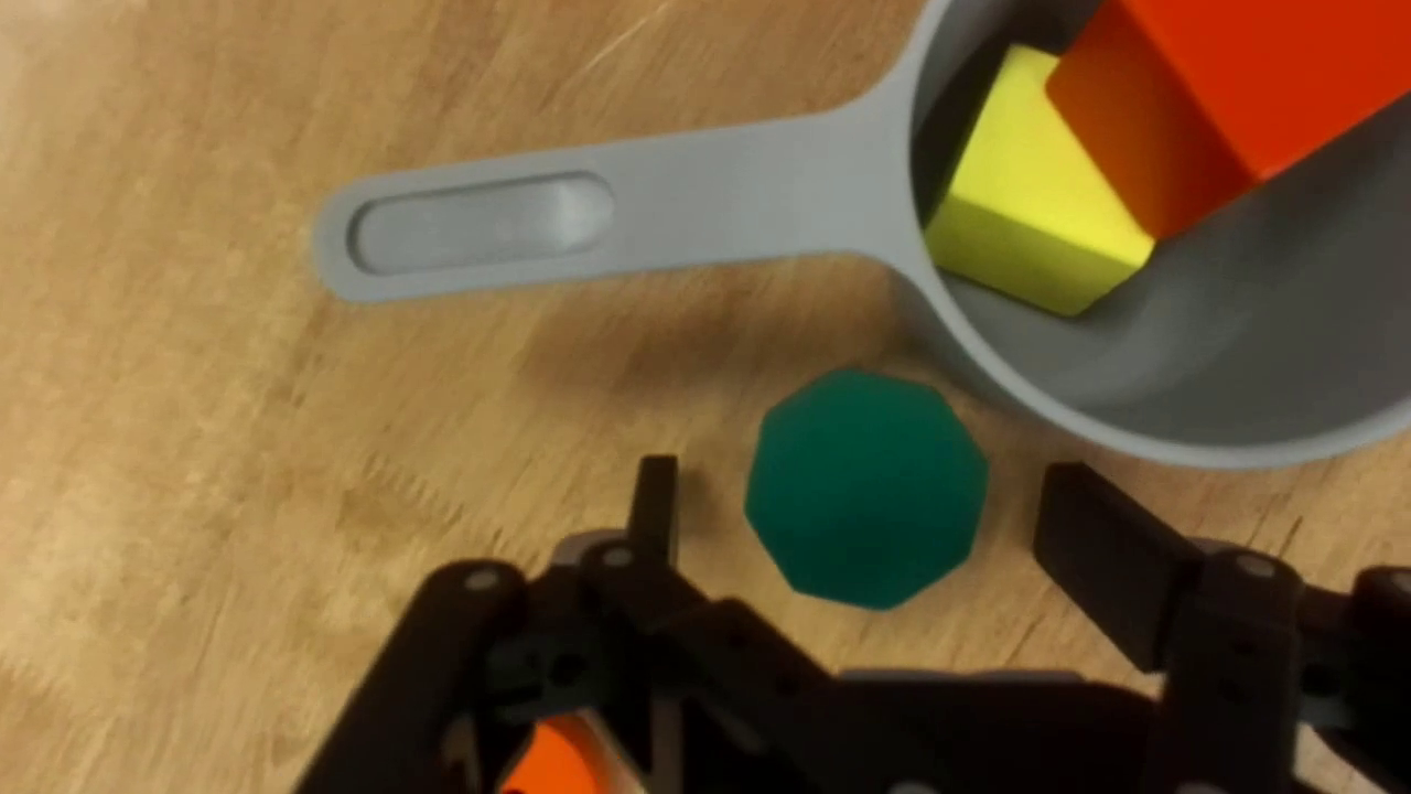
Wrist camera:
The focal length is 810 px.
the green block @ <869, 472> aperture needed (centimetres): 3.7
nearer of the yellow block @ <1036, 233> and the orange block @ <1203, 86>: orange block
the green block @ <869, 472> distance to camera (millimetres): 127
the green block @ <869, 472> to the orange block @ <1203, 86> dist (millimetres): 68
